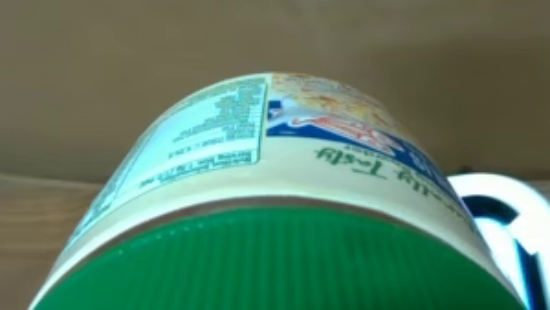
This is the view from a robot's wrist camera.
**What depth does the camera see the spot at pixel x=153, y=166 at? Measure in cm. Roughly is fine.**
9

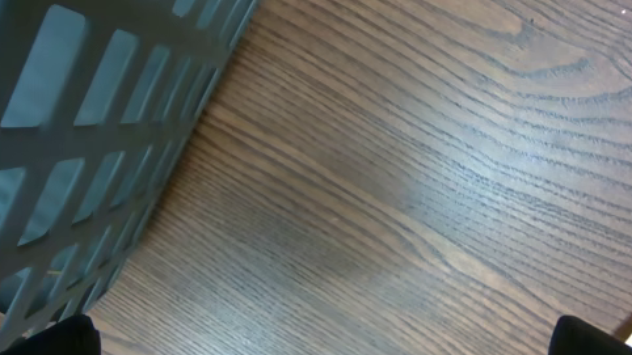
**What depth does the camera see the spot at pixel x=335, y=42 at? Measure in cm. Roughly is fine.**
24

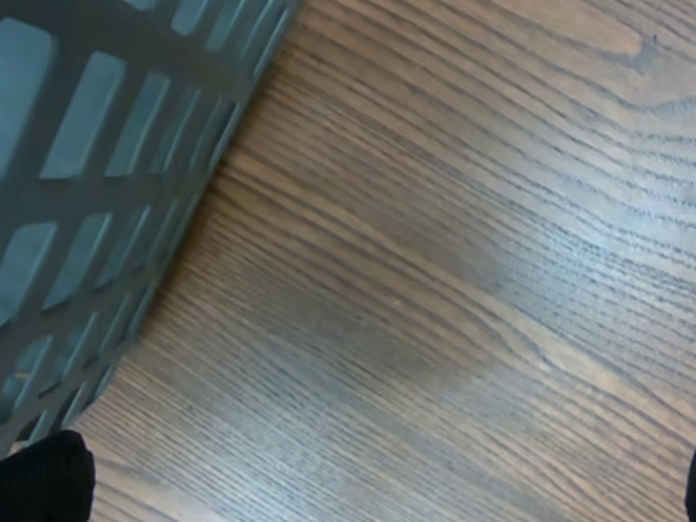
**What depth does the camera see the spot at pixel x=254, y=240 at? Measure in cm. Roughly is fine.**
26

